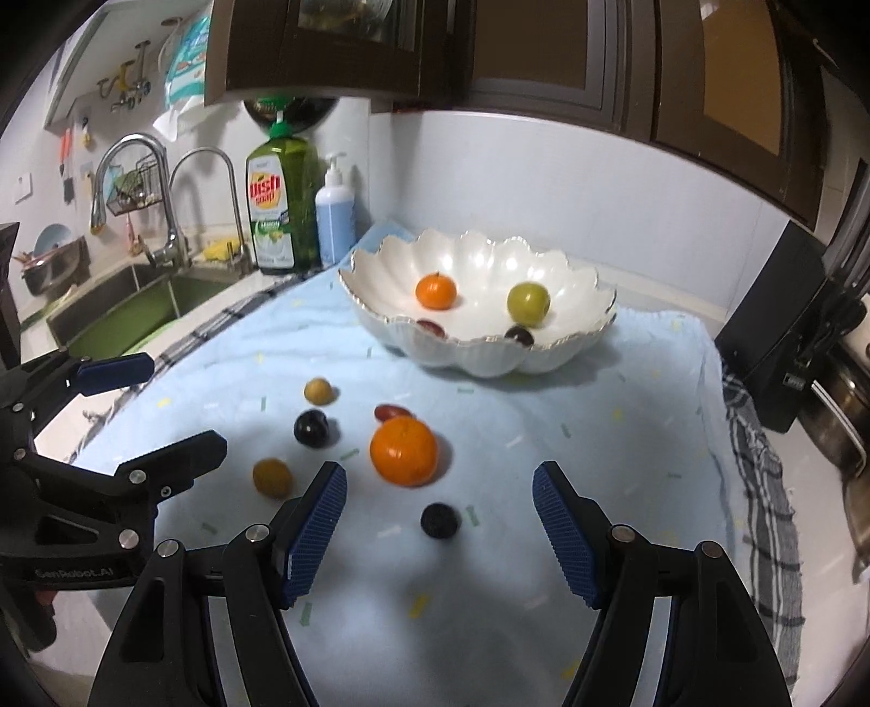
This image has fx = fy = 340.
Wider than 4 inches? I mean the orange at column 403, row 450.
No.

Estimate the real-world distance between the blue cloth at column 406, row 617 and the small dark fruit at column 312, row 426. No need to be exact. Say it as you would aloud.
Five inches.

What's the camera's distance to the blue cloth? No need to be exact. Say it as you would aloud.
Six inches.

Which lies at the greater depth: the yellow-green fruit at column 527, row 298 or the small dark fruit at column 312, row 426?
The yellow-green fruit.

